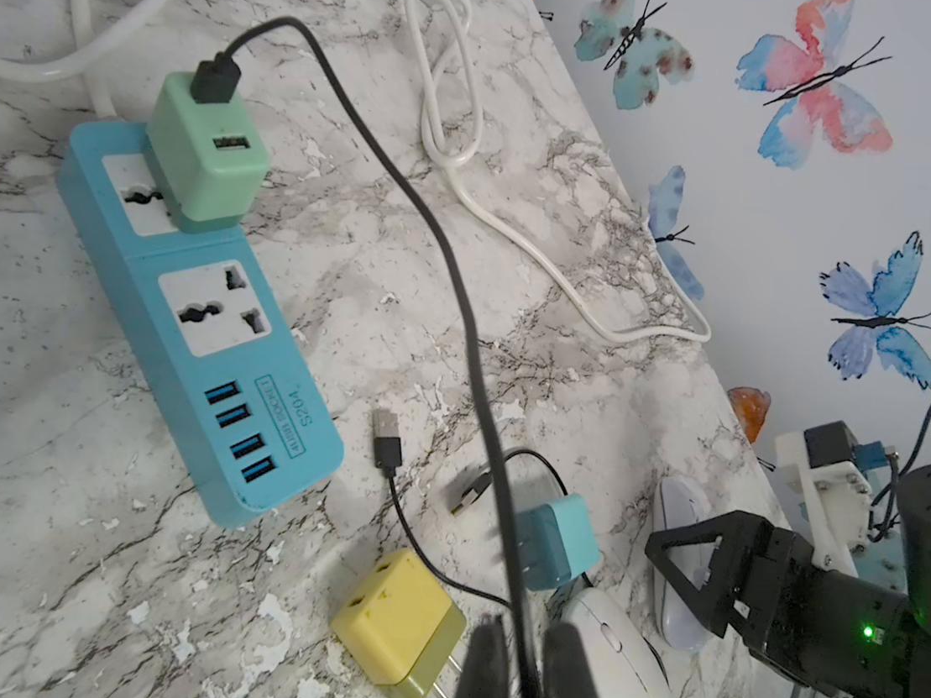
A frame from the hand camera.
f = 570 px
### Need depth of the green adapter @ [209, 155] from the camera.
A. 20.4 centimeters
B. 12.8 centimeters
A

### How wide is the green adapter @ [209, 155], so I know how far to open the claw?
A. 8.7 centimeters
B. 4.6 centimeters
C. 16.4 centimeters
B

